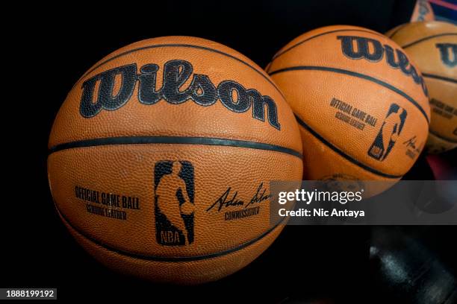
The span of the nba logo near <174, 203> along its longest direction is 0.079 metres.
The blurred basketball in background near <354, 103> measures 0.219 metres across.
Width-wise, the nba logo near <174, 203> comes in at 0.035 metres.
